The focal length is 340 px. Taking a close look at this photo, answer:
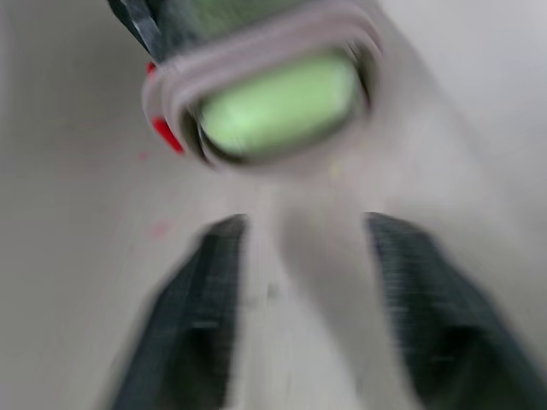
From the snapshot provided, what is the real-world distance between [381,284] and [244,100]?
0.218 ft

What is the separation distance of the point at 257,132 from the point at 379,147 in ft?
0.182

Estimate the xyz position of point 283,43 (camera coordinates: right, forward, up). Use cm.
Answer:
(0.2, 8.4, 4.1)

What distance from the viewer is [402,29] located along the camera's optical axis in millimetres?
147

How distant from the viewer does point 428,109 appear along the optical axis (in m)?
0.132

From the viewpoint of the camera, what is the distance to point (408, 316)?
0.258ft

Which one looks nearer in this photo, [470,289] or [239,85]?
[470,289]

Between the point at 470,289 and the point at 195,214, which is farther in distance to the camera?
the point at 195,214

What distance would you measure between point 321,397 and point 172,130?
89mm

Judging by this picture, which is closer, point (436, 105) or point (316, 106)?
point (316, 106)

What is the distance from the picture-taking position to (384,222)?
0.337 feet

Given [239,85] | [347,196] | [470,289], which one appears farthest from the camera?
[347,196]

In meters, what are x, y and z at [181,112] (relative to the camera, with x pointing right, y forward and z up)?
(-0.026, 0.092, 0.026)

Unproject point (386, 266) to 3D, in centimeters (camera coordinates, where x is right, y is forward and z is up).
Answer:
(3.1, 9.2, -1.6)

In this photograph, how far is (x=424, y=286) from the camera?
70 mm

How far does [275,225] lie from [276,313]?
3.0 cm

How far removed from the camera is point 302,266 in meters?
0.112

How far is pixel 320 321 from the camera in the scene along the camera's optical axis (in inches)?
4.11

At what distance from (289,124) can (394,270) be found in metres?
0.049

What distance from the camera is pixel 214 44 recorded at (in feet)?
0.278

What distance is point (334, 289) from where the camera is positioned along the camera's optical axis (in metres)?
0.108

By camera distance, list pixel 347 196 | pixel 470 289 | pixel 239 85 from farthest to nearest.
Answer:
1. pixel 347 196
2. pixel 239 85
3. pixel 470 289
